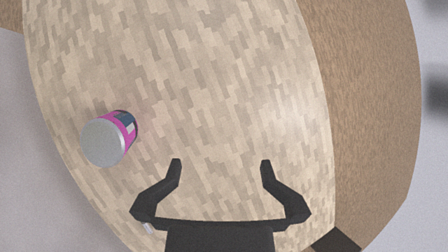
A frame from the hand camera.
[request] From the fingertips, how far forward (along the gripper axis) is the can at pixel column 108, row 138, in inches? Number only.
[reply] 2.2
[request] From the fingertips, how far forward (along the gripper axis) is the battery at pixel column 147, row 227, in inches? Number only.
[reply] 1.2
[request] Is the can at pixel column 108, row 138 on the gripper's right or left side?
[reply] left
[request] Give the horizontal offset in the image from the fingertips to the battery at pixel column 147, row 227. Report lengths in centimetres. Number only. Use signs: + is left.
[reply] 17.7
